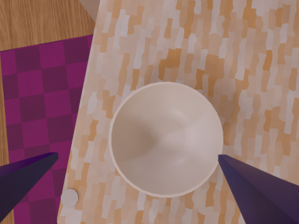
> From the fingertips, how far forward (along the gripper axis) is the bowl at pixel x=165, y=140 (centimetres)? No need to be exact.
about 15 centimetres
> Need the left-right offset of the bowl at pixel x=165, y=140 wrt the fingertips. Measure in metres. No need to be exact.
0.02 metres right
